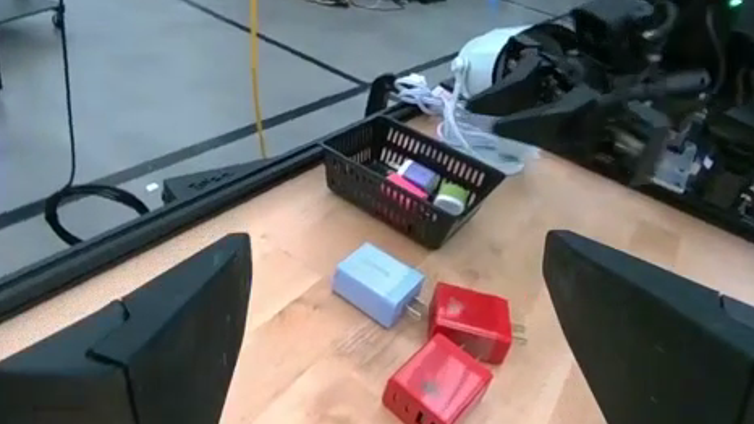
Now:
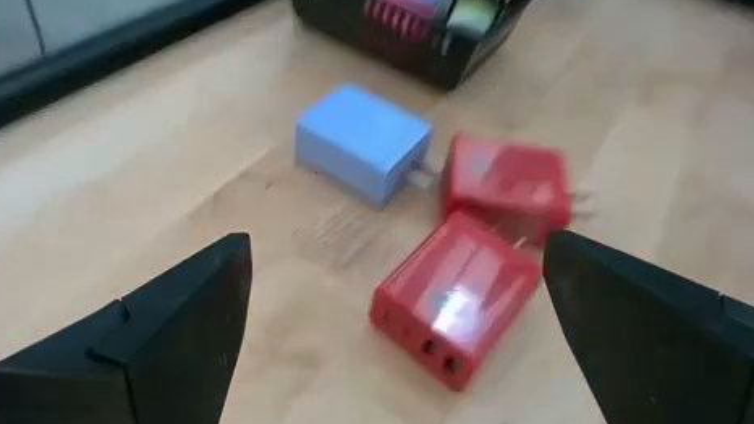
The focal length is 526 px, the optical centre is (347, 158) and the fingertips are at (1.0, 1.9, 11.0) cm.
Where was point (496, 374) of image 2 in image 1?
out of view
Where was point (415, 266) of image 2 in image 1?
[411, 365]
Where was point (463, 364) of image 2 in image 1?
out of view
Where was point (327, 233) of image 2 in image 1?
[354, 343]
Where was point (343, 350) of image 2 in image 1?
[366, 419]
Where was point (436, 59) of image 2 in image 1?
[426, 227]
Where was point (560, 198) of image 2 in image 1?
[506, 329]
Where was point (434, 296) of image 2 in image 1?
[423, 383]
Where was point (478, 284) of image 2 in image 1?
[451, 378]
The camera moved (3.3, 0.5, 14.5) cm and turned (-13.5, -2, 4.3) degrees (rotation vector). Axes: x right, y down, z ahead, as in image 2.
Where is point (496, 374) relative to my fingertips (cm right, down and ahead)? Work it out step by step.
Same point in image 1: out of view, so can't triangulate
Depth by eye ≈ 20.1 cm
Right of the camera = (x - centre x) × depth / focal length = (496 - 347) × 20.1 / 526 = 5.7 cm
Down from the camera = (y - centre y) × depth / focal length = (374 - 158) × 20.1 / 526 = 8.3 cm
Offset = (right, down, depth) - fingertips = (5.7, 8.3, 20.1) - (1.0, 1.9, 11.0) = (4.7, 6.4, 9.1) cm
Between the fingers? no
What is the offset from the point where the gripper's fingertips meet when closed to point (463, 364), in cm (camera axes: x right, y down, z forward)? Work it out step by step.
Same point in image 1: out of view, so can't triangulate
Depth by eye ≈ 18.4 cm
Right of the camera = (x - centre x) × depth / focal length = (463 - 347) × 18.4 / 526 = 4.1 cm
Down from the camera = (y - centre y) × depth / focal length = (364 - 158) × 18.4 / 526 = 7.2 cm
Offset = (right, down, depth) - fingertips = (4.1, 7.2, 18.4) - (1.0, 1.9, 11.0) = (3.1, 5.3, 7.4) cm
Between the fingers? no
